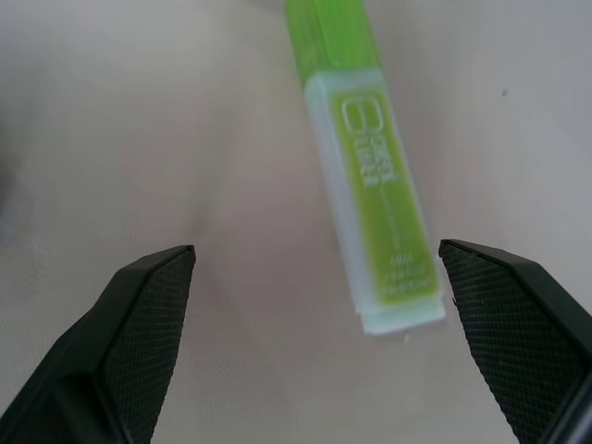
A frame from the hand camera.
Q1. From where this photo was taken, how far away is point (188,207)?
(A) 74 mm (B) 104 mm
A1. (B)

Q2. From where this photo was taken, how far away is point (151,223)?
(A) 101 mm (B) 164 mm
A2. (A)

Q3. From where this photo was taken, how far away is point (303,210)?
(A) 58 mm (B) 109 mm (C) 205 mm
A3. (B)

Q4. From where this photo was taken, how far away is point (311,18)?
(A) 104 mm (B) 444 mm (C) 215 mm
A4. (A)

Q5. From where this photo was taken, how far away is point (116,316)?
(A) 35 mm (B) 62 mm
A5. (B)

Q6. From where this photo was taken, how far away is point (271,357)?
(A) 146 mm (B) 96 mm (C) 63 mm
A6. (B)

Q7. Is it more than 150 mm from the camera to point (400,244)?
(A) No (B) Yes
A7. (A)

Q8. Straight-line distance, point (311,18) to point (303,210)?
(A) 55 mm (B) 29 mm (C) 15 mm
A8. (A)

